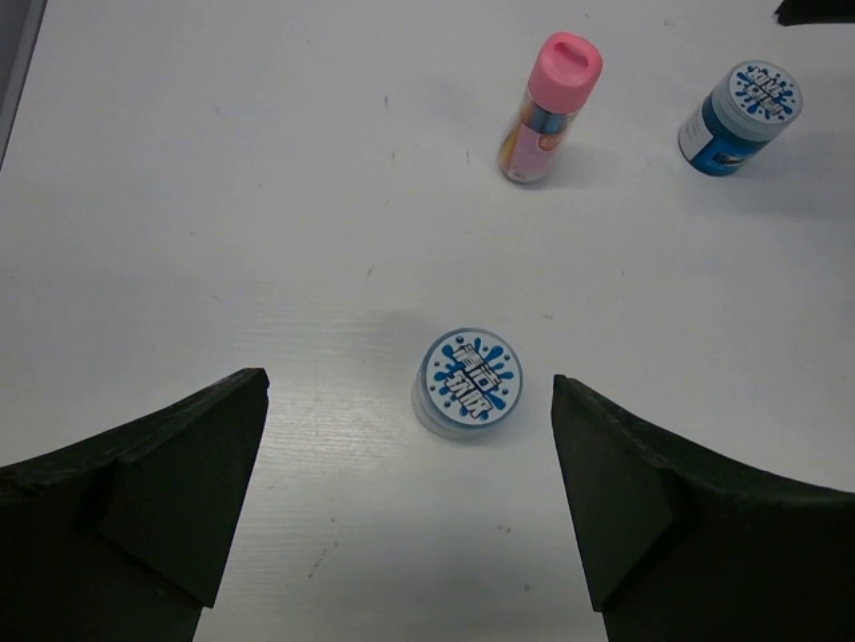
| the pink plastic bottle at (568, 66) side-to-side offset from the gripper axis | 9 centimeters to the right |
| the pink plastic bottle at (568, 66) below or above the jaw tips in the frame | above |
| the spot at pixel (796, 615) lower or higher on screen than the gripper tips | lower |
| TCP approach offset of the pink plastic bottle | 25 centimeters |
